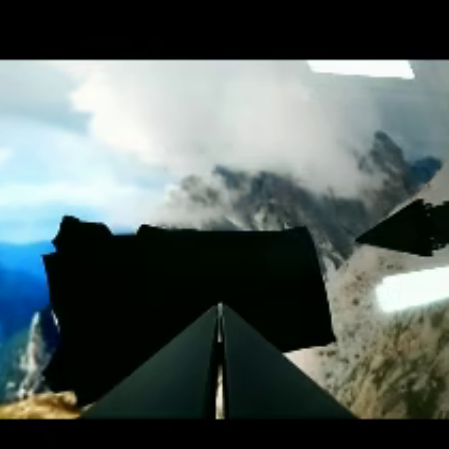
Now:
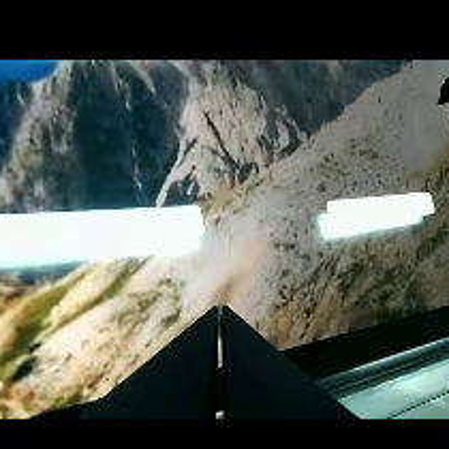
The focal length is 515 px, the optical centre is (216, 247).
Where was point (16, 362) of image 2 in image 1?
out of view
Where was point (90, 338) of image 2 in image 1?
out of view
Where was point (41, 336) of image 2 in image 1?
out of view
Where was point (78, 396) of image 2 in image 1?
out of view
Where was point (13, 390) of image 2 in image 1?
out of view
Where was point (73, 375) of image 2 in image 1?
out of view
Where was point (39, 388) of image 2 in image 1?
out of view
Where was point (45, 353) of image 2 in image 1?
out of view
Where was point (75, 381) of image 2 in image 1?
out of view
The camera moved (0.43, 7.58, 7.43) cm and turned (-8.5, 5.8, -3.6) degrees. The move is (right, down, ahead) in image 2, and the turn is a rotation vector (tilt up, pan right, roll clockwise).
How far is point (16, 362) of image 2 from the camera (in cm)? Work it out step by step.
Match in image 1: out of view, so can't triangulate
Depth ≈ 40.1 cm
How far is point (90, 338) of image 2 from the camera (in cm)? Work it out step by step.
Match in image 1: out of view, so can't triangulate
Depth ≈ 43.4 cm
